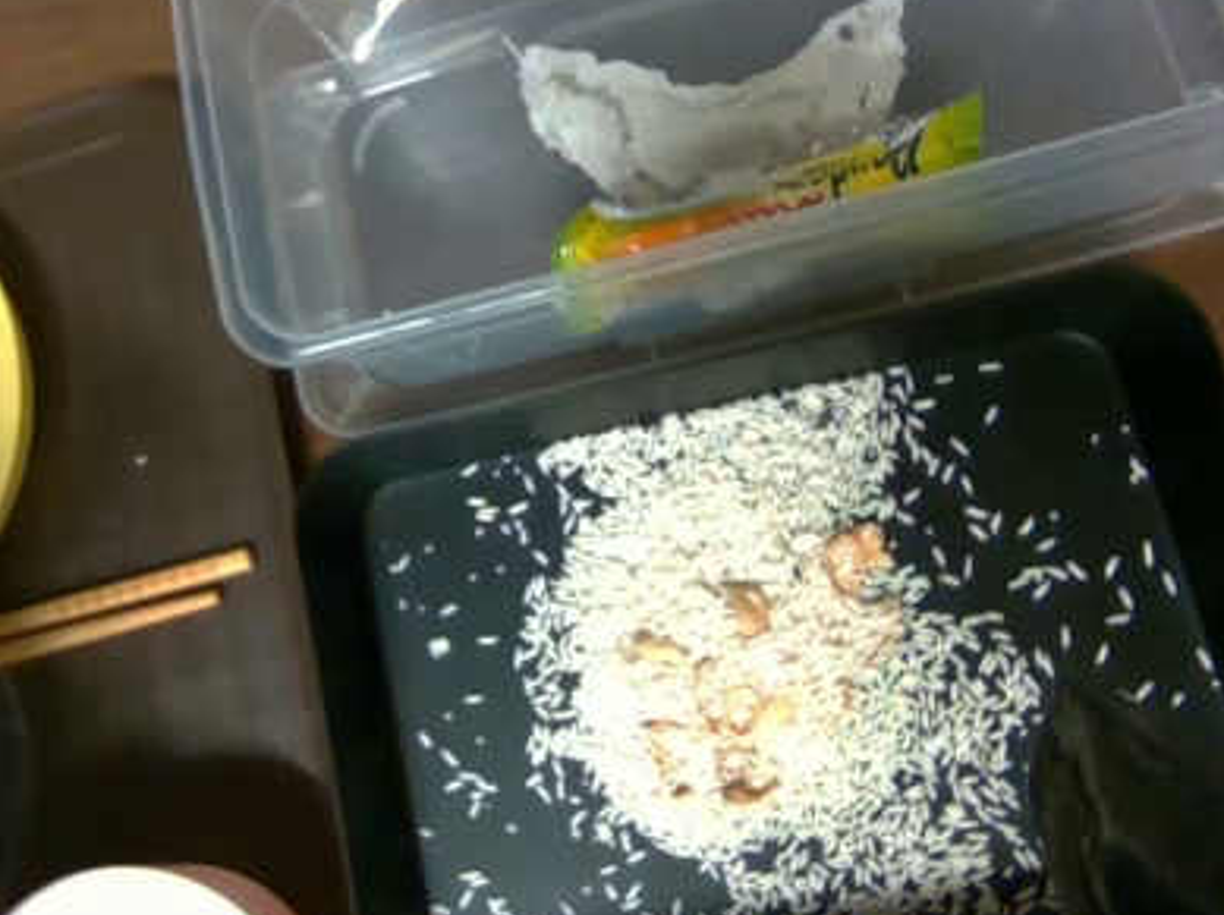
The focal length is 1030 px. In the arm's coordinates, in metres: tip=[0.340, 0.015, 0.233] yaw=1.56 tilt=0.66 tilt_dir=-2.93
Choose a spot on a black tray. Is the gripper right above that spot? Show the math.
Black tray: pixel (1206, 510)
Spot straight below the gripper: (645, 658)
Error right in the picture ≈ 0.164 m
Error up in the picture ≈ 0.043 m
Picture right, in the arm's axes = (cos(yaw), sin(yaw)) = (cos(1.56), sin(1.56)) = (0.011, 1.000)
Picture up, in the arm's axes = (-sin(yaw), cos(yaw)) = (-1.000, 0.011)
Move = error right · picture right + error up · picture up = 0.164 · (0.011, 1.000) + 0.043 · (-1.000, 0.011) = (-0.041, 0.164) m
Goal = tip + move = (0.340, 0.015) + (-0.041, 0.164) = (0.299, 0.179) m
Distance to move = √((-0.041)² + 0.164²) = 0.169 m
Lined up (within 0.02 m)? 0.169 ≥ 0.02, so no
